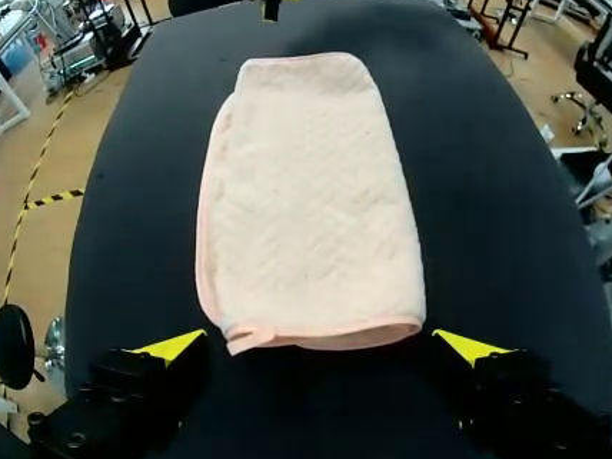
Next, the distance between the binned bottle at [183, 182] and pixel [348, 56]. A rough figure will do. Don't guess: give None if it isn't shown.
None
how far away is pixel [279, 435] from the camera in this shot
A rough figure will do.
Approx. 217 millimeters
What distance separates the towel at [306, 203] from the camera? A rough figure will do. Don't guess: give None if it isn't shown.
Approx. 283 millimeters
